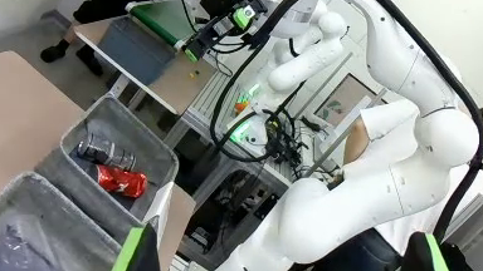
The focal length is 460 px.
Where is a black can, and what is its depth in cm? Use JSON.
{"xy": [94, 148], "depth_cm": 93.4}
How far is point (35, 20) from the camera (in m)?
3.120
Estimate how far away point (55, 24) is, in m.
3.370
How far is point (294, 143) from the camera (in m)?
2.412
